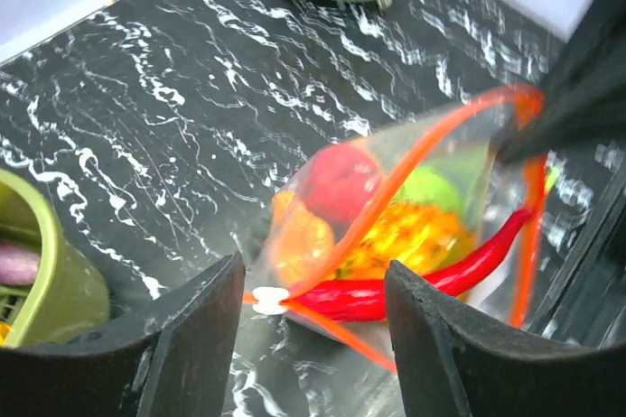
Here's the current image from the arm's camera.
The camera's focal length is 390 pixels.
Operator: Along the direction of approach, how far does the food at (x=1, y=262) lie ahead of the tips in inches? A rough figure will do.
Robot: Approximately 4 in.
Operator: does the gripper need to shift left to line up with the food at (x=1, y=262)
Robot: Yes.
